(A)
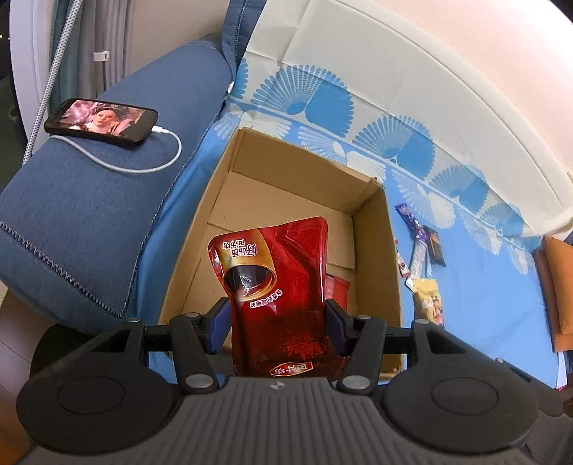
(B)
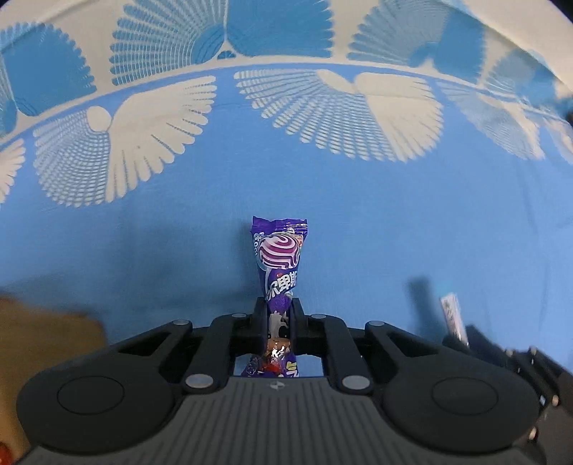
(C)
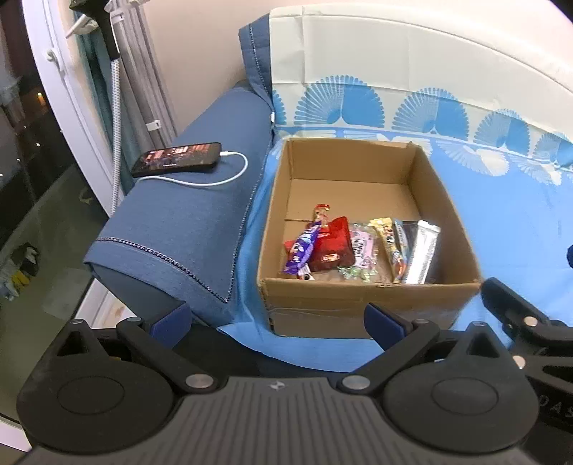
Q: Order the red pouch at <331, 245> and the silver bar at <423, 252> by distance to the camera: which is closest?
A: the silver bar
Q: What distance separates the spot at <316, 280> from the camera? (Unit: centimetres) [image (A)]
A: approx. 14.7 cm
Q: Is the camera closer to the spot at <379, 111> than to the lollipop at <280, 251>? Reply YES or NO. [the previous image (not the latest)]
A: NO
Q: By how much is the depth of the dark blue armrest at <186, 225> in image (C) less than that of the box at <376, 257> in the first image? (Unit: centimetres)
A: 6.2 cm
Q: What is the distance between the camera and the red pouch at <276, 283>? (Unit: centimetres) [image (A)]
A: approx. 14.9 cm
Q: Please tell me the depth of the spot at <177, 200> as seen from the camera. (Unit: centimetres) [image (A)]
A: approx. 44.8 cm
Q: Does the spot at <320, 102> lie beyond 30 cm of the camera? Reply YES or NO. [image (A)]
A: YES
